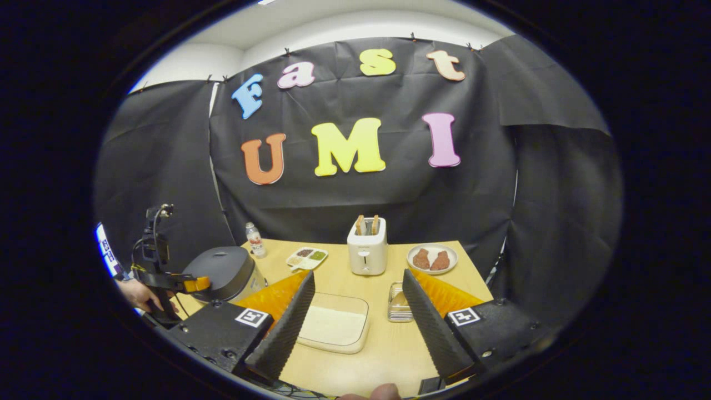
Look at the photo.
> 56 centimeters — is the point at x=259, y=231 closer than that to the camera? Yes or no?
No
> 50 centimeters — is the point at x=359, y=78 closer than that to the camera? Yes or no?
No
> 95 centimeters — is the point at x=398, y=256 closer than that to the camera? Yes or no?
Yes
> 32 centimeters — is the point at x=345, y=258 closer than that to the camera? Yes or no?
No
> 60 centimeters — is the point at x=382, y=129 closer than that to the camera? Yes or no?
No
> 20 centimeters — is the point at x=326, y=302 closer than that to the camera? Yes or no?
No
> How far is the point at x=398, y=256 away from the point at x=345, y=258? Report lengths in centimeters. Round it.
Estimated: 22 centimeters.
